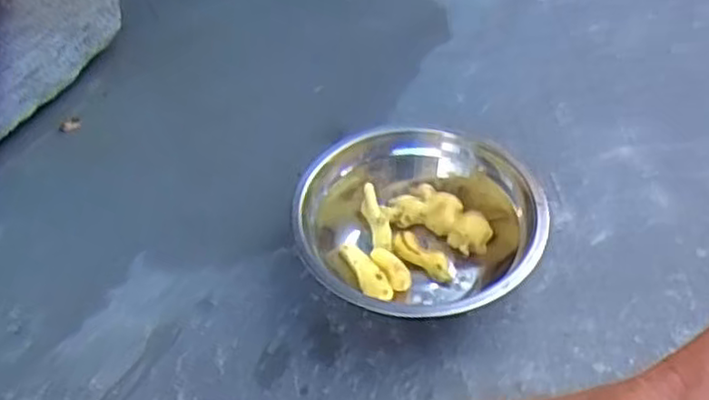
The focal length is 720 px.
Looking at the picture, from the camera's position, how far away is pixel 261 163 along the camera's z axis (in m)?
0.615

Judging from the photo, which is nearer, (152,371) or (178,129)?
(152,371)

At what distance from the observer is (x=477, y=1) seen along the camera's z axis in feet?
2.480

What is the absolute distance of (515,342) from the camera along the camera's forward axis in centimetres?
48.9

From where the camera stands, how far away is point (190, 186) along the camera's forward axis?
2.004ft

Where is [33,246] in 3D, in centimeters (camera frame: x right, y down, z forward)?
(-25.7, 3.7, 57.0)

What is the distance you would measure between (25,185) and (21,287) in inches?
4.00

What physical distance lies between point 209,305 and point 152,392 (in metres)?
0.073

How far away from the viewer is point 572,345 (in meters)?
0.489

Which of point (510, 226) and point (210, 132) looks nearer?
point (510, 226)

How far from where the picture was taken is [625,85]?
0.656 m

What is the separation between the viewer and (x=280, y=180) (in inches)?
23.65

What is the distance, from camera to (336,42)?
70.9cm

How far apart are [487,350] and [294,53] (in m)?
0.351

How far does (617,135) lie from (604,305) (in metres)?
0.173

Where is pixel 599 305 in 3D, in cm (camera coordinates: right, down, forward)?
(17.2, 7.4, 50.6)

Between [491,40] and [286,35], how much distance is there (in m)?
0.202

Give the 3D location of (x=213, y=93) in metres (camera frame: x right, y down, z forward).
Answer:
(-0.131, -0.099, 0.665)

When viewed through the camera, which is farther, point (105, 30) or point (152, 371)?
point (105, 30)

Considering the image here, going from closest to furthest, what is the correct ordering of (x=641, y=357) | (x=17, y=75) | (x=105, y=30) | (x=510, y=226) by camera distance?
(x=641, y=357) → (x=510, y=226) → (x=17, y=75) → (x=105, y=30)

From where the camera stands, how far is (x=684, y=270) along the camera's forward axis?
52.4 centimetres

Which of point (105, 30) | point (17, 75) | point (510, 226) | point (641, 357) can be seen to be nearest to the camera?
point (641, 357)

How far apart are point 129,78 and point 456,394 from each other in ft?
1.431
